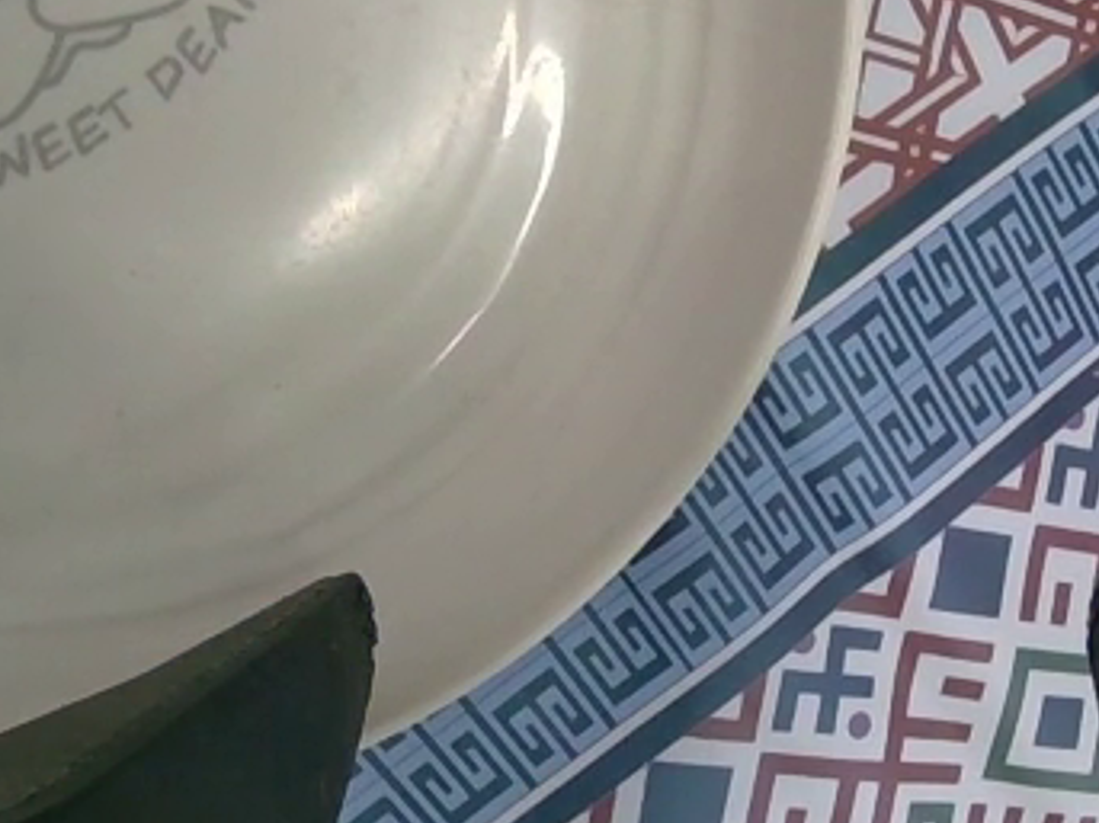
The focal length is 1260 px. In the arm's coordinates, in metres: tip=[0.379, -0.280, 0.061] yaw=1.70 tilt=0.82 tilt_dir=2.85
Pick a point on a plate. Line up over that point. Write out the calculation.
Plate: pixel (350, 219)
Where the gripper would land: (612, 534)
Offset right in the image ≈ -0.036 m
Offset up in the image ≈ 0.046 m
Image right, in the arm's axes = (cos(yaw), sin(yaw)) = (cos(1.70), sin(1.70)) = (-0.129, 0.992)
Image up, in the arm's axes = (-sin(yaw), cos(yaw)) = (-0.992, -0.129)
Move = offset right × image right + offset up × image up = -0.036 × (-0.129, 0.992) + 0.046 × (-0.992, -0.129) = (-0.041, -0.042) m
Goal = tip + move = (0.379, -0.280) + (-0.041, -0.042) = (0.338, -0.322) m
Distance to move = √((-0.041)² + (-0.042)²) = 0.059 m
Lined up already (within 0.02 m)? 0.059 ≥ 0.02, so no
